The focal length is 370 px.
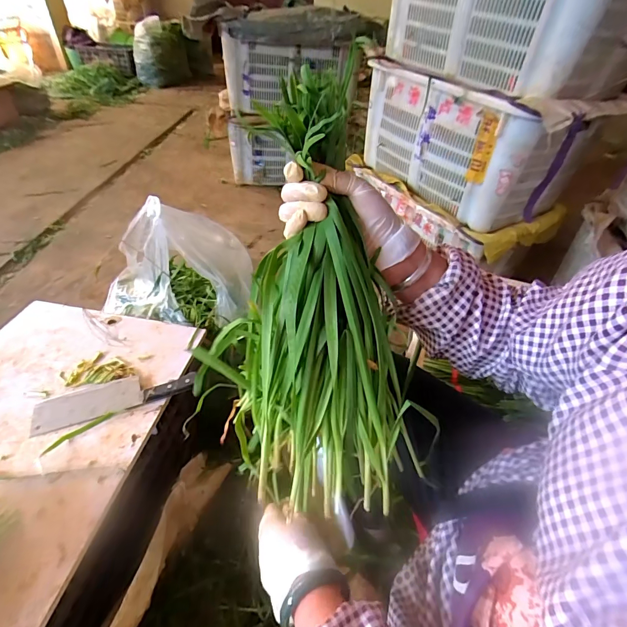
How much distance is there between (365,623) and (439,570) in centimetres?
9.4

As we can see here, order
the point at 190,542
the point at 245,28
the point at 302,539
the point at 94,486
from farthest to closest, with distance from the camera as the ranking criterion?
the point at 245,28 > the point at 190,542 > the point at 94,486 > the point at 302,539

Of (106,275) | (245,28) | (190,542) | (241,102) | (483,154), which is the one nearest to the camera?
(190,542)

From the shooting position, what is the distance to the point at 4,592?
0.46m

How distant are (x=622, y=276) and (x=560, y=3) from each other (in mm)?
930

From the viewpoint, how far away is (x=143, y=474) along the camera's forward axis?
683mm

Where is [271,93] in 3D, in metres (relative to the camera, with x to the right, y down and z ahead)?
(-0.236, -1.242, 2.081)

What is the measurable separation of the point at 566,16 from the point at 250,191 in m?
1.69

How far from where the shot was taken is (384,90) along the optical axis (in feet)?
4.41

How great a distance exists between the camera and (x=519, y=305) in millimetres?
399

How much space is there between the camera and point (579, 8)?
0.82m

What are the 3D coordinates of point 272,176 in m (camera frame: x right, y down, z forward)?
(-0.255, -0.859, 2.312)

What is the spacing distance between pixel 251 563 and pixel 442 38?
1542 mm

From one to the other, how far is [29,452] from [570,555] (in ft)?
2.34

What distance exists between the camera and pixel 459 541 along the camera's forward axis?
0.38 meters

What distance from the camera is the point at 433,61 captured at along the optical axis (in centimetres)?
119.5

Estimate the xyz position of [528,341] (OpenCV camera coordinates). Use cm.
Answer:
(20.9, 2.7, 35.8)

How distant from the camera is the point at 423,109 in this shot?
1.18 m

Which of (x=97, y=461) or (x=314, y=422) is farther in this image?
(x=97, y=461)

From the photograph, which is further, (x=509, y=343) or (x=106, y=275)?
(x=106, y=275)

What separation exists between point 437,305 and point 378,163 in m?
1.27

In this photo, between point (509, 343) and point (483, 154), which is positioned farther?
point (483, 154)

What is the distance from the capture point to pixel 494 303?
1.330 ft
